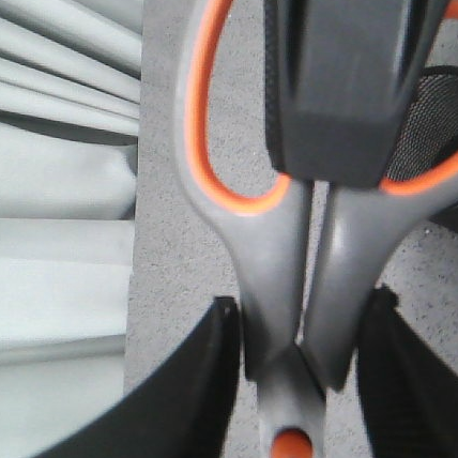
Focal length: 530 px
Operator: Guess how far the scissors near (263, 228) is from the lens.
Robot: 10.9 cm.
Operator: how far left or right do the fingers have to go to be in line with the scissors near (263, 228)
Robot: Left: 0.7 cm.
